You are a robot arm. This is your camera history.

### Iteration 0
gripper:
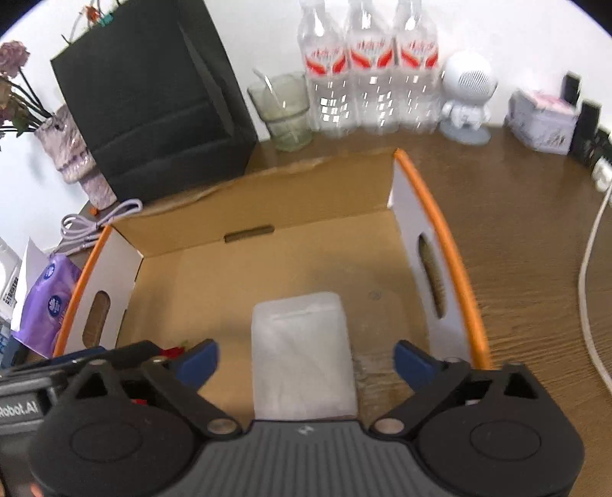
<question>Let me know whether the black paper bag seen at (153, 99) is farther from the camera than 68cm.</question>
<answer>No</answer>

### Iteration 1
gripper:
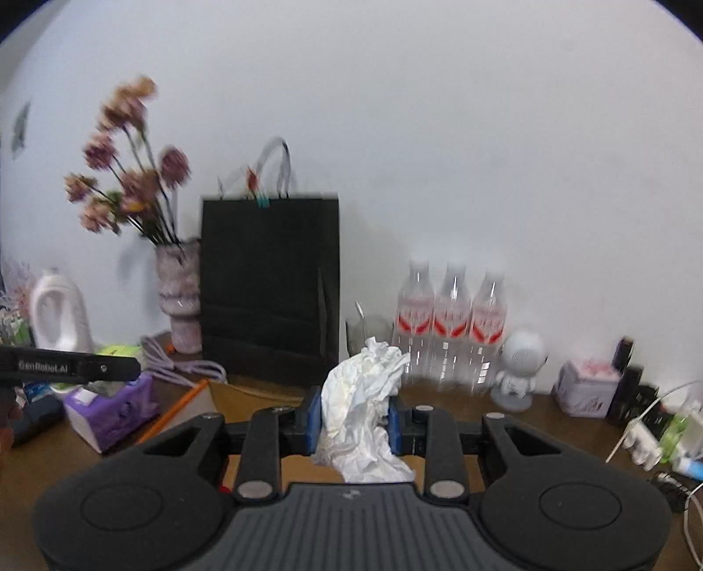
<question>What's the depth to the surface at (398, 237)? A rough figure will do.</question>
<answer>Approximately 56cm</answer>
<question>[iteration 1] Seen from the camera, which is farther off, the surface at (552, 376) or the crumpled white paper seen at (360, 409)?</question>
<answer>The surface at (552, 376)</answer>
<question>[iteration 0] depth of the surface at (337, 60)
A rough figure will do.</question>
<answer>Approximately 29cm</answer>
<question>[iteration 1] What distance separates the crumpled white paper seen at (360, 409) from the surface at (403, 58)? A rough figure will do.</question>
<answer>Approximately 60cm</answer>
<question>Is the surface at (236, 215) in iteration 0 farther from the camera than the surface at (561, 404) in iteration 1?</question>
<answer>No</answer>
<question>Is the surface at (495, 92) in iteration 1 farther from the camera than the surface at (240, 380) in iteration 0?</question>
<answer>Yes</answer>
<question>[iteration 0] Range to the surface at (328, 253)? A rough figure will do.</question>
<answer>Approximately 27cm</answer>
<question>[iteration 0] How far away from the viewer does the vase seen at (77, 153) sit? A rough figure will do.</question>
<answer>Approximately 35cm</answer>
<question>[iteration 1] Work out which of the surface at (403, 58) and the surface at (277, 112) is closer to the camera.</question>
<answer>The surface at (403, 58)</answer>
